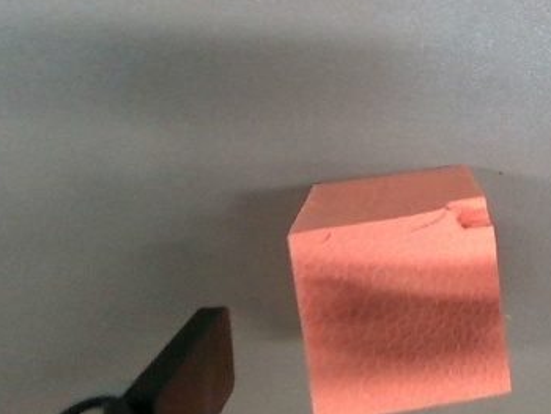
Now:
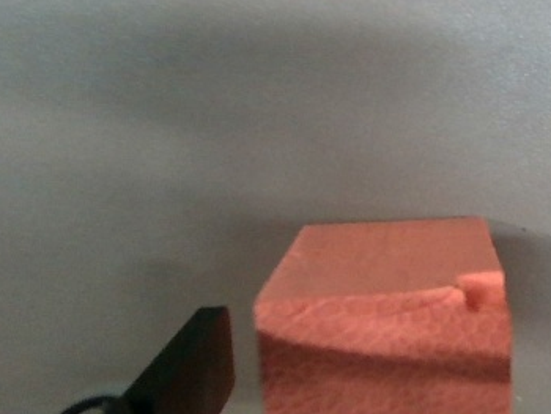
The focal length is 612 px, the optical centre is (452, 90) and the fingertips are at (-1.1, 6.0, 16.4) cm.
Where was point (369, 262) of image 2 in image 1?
[374, 201]
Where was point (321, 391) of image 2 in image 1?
[348, 307]
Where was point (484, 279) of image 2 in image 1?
[471, 203]
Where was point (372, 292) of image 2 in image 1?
[382, 218]
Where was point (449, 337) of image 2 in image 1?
[447, 251]
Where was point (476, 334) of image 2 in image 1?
[468, 248]
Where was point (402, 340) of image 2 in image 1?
[410, 256]
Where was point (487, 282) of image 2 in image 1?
[473, 206]
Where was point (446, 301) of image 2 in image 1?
[443, 220]
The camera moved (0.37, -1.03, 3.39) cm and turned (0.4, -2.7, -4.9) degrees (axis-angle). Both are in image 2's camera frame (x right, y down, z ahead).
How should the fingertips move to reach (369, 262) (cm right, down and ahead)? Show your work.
Same point in image 1: (374, 201)
Lens distortion: small
Without the rotation = (374, 201) rotated by (-0.4, 2.7, 4.9) degrees = (394, 199)
Parallax in y = 199 - 262 = -63 px
Pixels from centre = 199 - 90 = 109 px
Depth = (focal length * move down - pixels from centre * move ahead) / parallax = (612 * (-1.03) - 109 * 3.39) / (-63) = (-630.36 - 369.51) / (-63) = -999.87 / (-63) = 15.9 cm
Right of the camera = (x - centre x) * depth / focal length = (369 - 452) * 15.9 / 612 = -2.2 cm
Down from the camera = (y - centre y) * depth / focal length = (262 - 90) * 15.9 / 612 = 4.5 cm
Offset = (right, down, depth) - fingertips = (-2.2, 4.5, 15.9) - (-1.1, 6.0, 16.4) = (-1.1, -1.5, -0.5) cm
Between the fingers? maybe
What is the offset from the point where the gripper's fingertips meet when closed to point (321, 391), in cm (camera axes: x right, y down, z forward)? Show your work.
Same point in image 1: (348, 307)
Lens distortion: small
Without the rotation = (348, 307) rotated by (-0.4, 2.7, 4.9) degrees = (359, 302)
Parallax in y = 302 - 391 = -89 px
Pixels from centre = 302 - 90 = 212 px
Depth = (focal length * move down - pixels from centre * move ahead) / parallax = (612 * (-1.03) - 212 * 3.39) / (-89) = (-630.36 - 718.68) / (-89) = -1349.04 / (-89) = 15.2 cm
Right of the camera = (x - centre x) * depth / focal length = (321 - 452) * 15.2 / 612 = -3.3 cm
Down from the camera = (y - centre y) * depth / focal length = (391 - 90) * 15.2 / 612 = 7.5 cm
Offset = (right, down, depth) - fingertips = (-3.3, 7.5, 15.2) - (-1.1, 6.0, 16.4) = (-2.2, 1.5, -1.2) cm
Between the fingers? maybe
